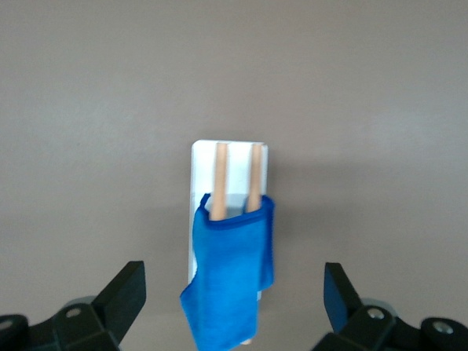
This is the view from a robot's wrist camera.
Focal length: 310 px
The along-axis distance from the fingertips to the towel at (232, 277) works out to 15.9 cm.
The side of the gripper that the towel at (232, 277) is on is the left.
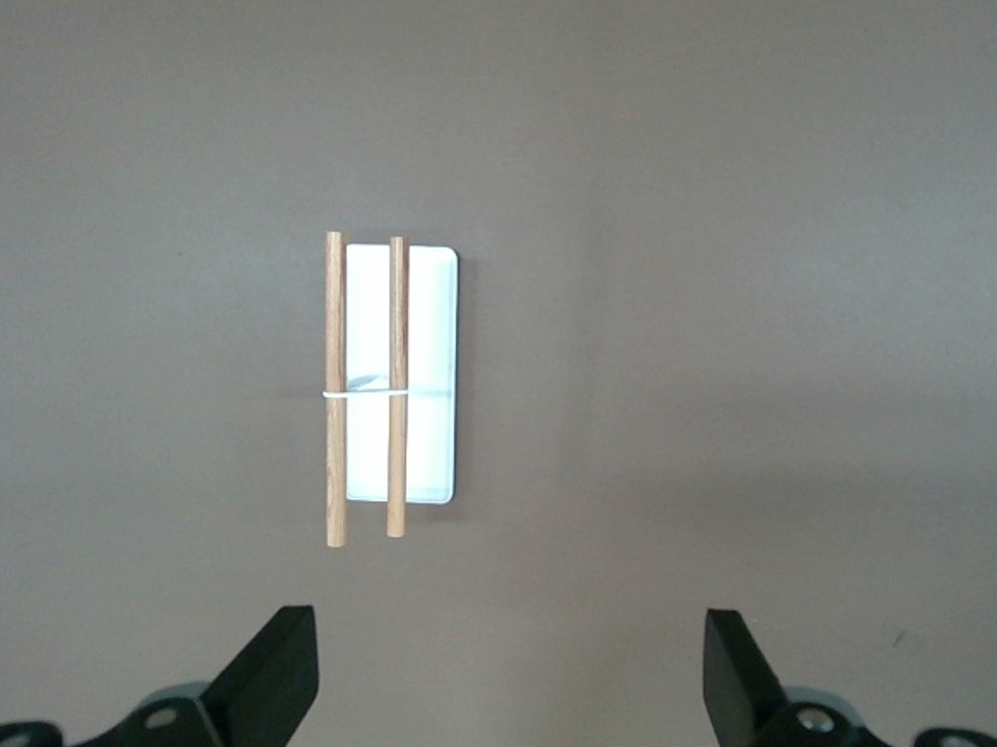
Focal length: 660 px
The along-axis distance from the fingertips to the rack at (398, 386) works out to 36.9 cm.
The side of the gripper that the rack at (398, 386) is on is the left.
